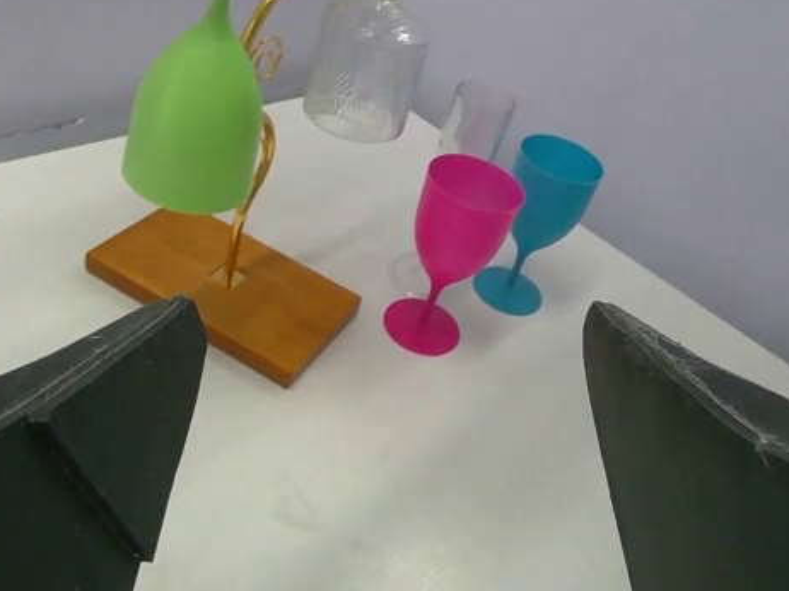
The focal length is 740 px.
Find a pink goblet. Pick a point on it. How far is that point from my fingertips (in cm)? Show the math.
Where the fingertips would meet: pixel (389, 312), depth ~ 14.9 cm
Pink goblet: pixel (415, 325), depth ~ 69.4 cm
Forward = object depth - fingertip depth = 69.4 - 14.9 = 54.5 cm
Right of the fingertips ~ 0.7 cm
Down from the fingertips ~ 7.2 cm
Straight-line distance = sqrt(forward**2 + right**2 + down**2) = sqrt(54.5**2 + 0.7**2 + 7.2**2) = 55.0 cm
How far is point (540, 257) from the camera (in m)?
0.846
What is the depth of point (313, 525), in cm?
50.7
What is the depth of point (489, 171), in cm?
63.5
